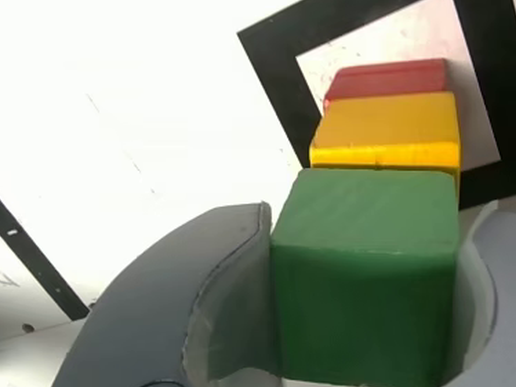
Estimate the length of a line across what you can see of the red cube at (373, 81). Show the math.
Real size: about 4.2 cm
Opposite edges: (329, 88), (448, 71)
Size in the image = sqrt((448 - 329)^2 + (88 - 71)^2) = 120 px
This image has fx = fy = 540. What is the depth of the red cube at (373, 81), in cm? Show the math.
Distance = focal length * real size / size in the image = 540 * 4.2 / 120 = 18.9 cm
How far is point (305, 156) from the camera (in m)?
0.24
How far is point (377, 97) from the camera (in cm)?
17.6
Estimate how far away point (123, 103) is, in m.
0.24
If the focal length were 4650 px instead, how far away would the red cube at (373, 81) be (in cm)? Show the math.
Distance = focal length * real size / size in the image = 4650 * 4.2 / 120 = 162.8 cm
